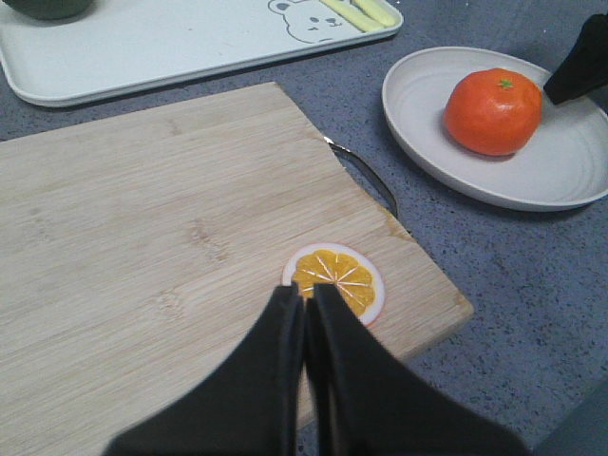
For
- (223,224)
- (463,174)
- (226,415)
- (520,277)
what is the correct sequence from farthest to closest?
(463,174) > (520,277) > (223,224) > (226,415)

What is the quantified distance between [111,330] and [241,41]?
305 millimetres

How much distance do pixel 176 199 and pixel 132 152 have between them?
0.052m

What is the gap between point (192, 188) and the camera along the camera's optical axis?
29.9cm

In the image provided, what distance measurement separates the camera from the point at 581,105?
42.2 centimetres

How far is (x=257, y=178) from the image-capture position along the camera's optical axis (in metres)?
0.312

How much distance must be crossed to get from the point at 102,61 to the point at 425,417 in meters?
0.408

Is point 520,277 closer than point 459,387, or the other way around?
point 459,387

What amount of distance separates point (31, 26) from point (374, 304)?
0.384 m

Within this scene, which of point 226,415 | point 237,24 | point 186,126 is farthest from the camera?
point 237,24

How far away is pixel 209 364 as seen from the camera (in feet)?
0.749

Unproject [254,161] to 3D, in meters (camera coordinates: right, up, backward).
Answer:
(-0.035, 0.031, -0.322)

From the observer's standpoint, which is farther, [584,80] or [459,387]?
[584,80]

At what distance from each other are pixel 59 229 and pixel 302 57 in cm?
27.5

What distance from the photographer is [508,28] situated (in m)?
0.547

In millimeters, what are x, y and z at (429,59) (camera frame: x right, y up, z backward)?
(116, 137, -435)

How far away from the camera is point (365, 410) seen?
0.066 meters

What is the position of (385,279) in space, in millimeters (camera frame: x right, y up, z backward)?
(47, -43, -272)

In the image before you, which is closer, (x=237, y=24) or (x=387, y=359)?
(x=387, y=359)

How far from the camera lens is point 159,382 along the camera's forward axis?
220 mm

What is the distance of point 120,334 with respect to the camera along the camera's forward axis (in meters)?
0.233

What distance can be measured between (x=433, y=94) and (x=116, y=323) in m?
0.330

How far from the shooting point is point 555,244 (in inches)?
13.06
